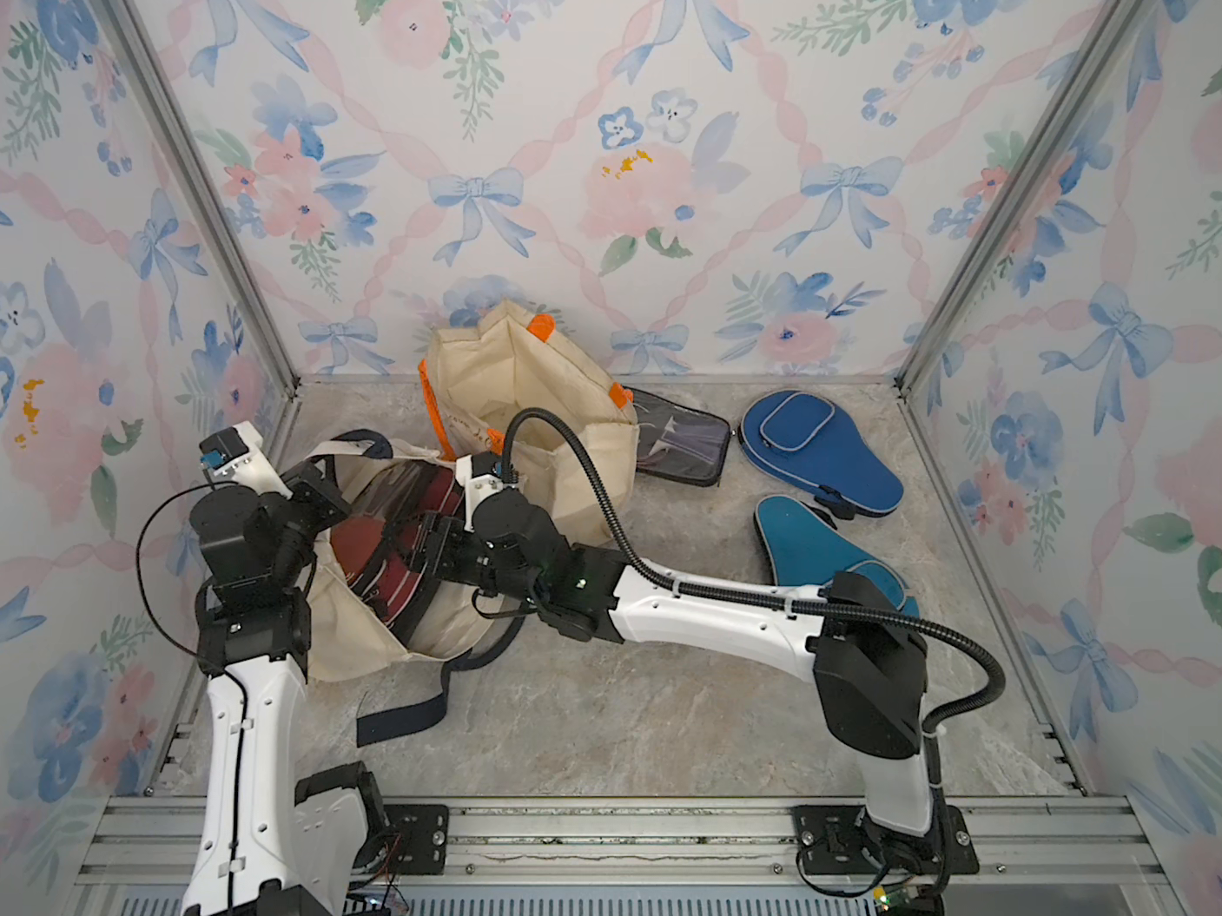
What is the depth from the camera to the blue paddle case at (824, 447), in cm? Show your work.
Edges: (745, 406), (904, 488)
Real size ≈ 28.8 cm
Size in pixels = √((904 - 745)² + (488 - 406)²) = 179 px
Focal length ≈ 650 px
Depth = focal length · real size / size in pixels = 650 · 28.8 / 179 = 104.6 cm
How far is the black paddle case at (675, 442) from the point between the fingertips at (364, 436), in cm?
55.1
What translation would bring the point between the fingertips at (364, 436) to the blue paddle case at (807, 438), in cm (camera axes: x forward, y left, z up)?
33.0, -64.0, 0.1
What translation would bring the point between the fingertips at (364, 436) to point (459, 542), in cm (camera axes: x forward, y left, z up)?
-6.8, -12.1, -11.3
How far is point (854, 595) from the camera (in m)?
0.499
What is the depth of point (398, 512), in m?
0.871
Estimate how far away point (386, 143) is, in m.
0.926
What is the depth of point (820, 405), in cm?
112.4
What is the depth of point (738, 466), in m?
1.110
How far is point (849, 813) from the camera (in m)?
0.773
